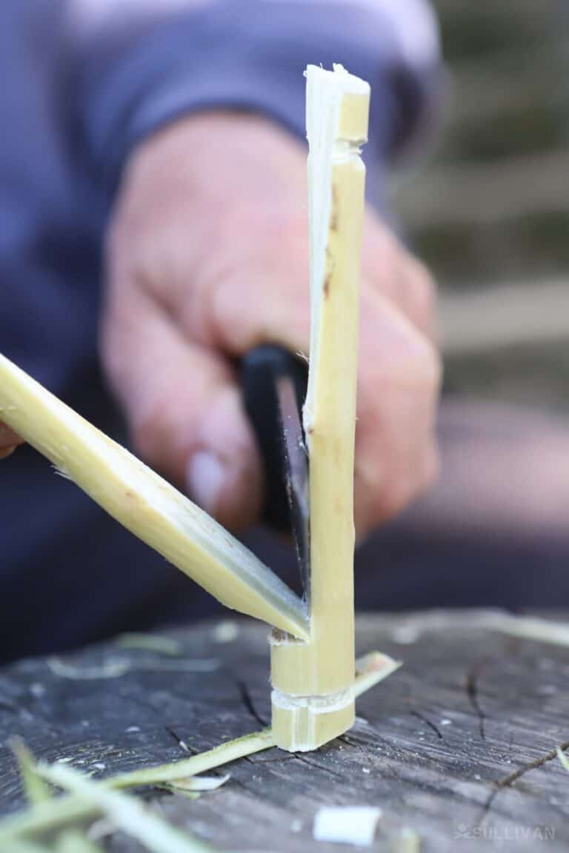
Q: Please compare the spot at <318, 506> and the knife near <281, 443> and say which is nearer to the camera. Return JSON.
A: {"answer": "spot at <318, 506>"}
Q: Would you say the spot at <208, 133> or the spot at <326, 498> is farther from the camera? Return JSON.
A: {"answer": "spot at <208, 133>"}
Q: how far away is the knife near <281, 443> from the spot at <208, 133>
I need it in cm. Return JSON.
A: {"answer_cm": 20.5}
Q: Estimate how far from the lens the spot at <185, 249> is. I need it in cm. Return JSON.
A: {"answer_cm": 46.7}
